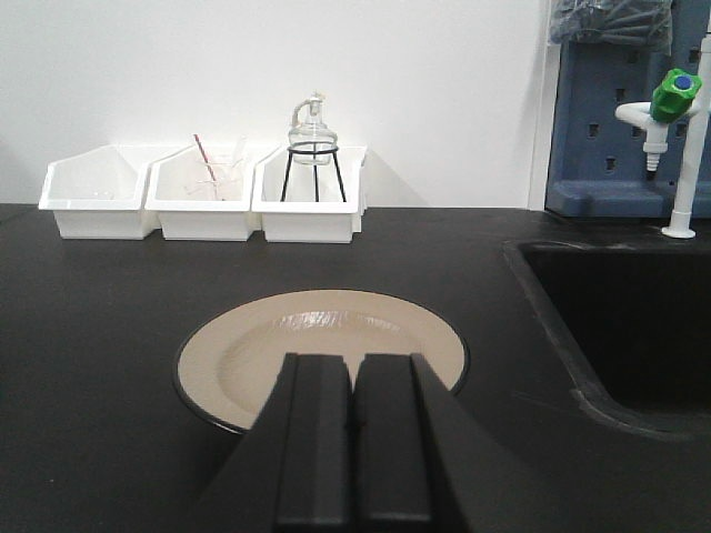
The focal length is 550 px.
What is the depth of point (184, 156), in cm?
89.2
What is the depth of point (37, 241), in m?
0.831
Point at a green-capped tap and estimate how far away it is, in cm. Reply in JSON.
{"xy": [672, 99], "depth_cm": 59.4}
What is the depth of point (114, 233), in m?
0.833
